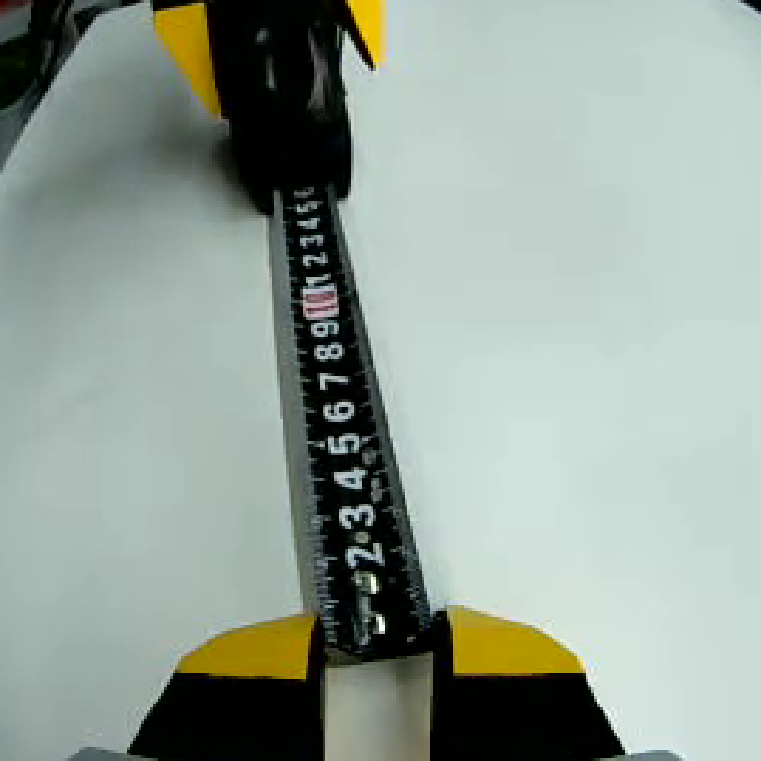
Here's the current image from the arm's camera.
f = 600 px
Query: What is the depth value of the tape measure?
Result: around 11.8 cm
Query: Width across the tape measure, please.
Result: around 2.4 cm
